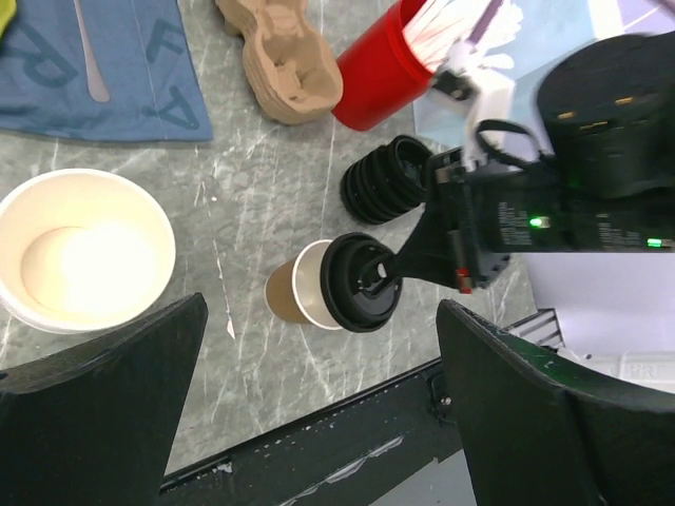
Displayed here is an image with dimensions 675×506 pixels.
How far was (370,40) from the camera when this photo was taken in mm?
485

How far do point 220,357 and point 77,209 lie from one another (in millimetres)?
214

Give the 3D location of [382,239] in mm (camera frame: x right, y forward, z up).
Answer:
(64, 578, 22)

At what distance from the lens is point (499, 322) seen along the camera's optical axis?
70.8cm

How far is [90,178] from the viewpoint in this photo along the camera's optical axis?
22.9cm

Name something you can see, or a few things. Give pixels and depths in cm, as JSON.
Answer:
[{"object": "carrier", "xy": [280, 53], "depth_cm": 47.8}, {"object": "red tumbler", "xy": [374, 74], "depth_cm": 49.6}]

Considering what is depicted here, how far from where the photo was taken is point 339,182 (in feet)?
1.814

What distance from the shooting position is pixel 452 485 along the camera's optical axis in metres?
0.569

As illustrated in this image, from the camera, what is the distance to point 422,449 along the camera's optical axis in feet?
1.794

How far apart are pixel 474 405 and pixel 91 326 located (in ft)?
0.626

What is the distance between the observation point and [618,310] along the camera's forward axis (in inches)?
28.48

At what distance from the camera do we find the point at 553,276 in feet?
2.643

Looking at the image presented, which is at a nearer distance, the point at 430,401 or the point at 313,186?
the point at 313,186

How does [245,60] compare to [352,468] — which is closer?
[245,60]

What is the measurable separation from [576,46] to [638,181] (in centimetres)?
37.3

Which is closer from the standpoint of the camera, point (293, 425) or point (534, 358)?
point (534, 358)

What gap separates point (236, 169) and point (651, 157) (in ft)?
1.263

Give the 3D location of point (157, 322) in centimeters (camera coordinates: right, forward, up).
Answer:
(-4.9, 11.3, -1.8)
